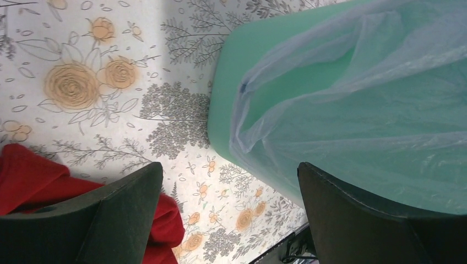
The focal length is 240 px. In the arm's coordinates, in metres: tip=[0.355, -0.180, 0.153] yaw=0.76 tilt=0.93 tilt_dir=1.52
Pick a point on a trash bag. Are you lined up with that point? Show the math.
Trash bag: at (375, 127)
Spot straight below the gripper: (138, 125)
Error right in the picture: about 0.080 m
Error up in the picture: about 0.020 m
Picture right, in the arm's axes = (cos(yaw), sin(yaw)) = (cos(0.76), sin(0.76)) = (0.725, 0.689)
Picture up, in the arm's axes = (-sin(yaw), cos(yaw)) = (-0.689, 0.725)
Move = error right * picture right + error up * picture up = 0.080 * (0.725, 0.689) + 0.020 * (-0.689, 0.725) = (0.044, 0.070) m
New position = tip + move = (0.355, -0.180) + (0.044, 0.070) = (0.399, -0.110) m
Distance to move = sqrt(0.044^2 + 0.070^2) = 0.083 m
Lined up (within 0.02 m)? 0.083 >= 0.02, so no
